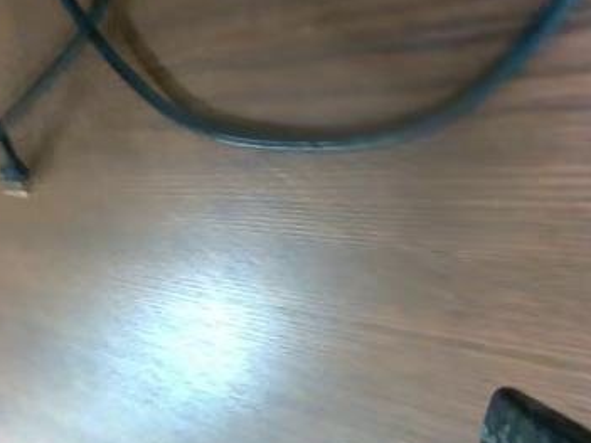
Input: Of point x=553, y=19 and point x=154, y=155, which has the smaller depth?
[A] point x=553, y=19
[B] point x=154, y=155
Output: A
Input: Measure point x=36, y=159 to point x=553, y=19, straight line.
[A] 24.3 centimeters
[B] 53.0 centimeters
Output: A
Input: Point x=42, y=12 is how far from the camera?
[A] 12.3 centimeters
[B] 24.3 centimeters
Output: B
Input: How far away from the viewer does point x=492, y=275 sit?
[A] 30.6 centimeters
[B] 16.5 centimeters
[C] 4.8 centimeters
[D] 8.9 centimeters
Output: B
Input: Let me know the depth of point x=39, y=117.
[A] 42.4 centimeters
[B] 26.6 centimeters
Output: B
Input: Estimate the distance from the camera to point x=36, y=159.
[A] 27.8 centimeters
[B] 13.5 centimeters
Output: A
